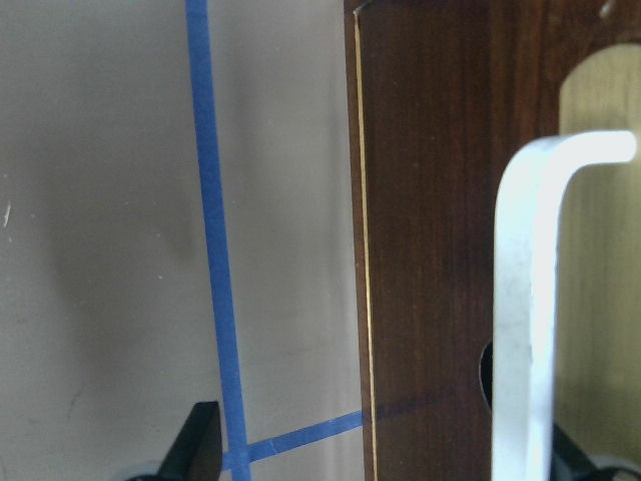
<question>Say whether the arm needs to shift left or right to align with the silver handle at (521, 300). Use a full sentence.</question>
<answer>For alignment with the silver handle, the direction of travel is right.</answer>
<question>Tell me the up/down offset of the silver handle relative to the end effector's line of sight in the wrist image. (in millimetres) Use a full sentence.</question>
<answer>In the wrist view, the vertical jog that puts the tool tip in line with the silver handle is 46 millimetres up.</answer>
